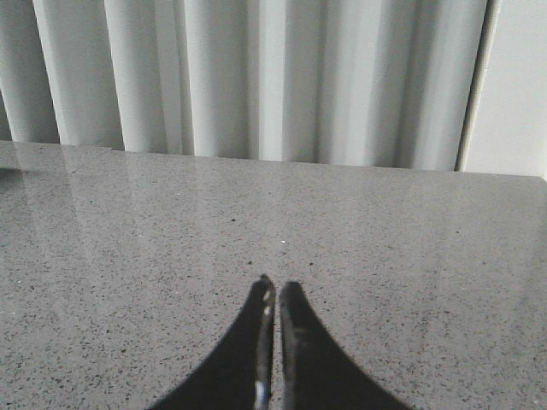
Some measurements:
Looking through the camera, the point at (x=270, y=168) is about 656 millimeters away.
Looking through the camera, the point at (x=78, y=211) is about 509 millimeters away.
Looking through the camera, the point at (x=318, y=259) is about 420 millimeters away.
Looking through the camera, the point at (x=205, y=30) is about 612 millimeters away.
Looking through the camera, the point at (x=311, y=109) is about 661 millimeters away.
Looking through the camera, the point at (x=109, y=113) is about 712 millimeters away.
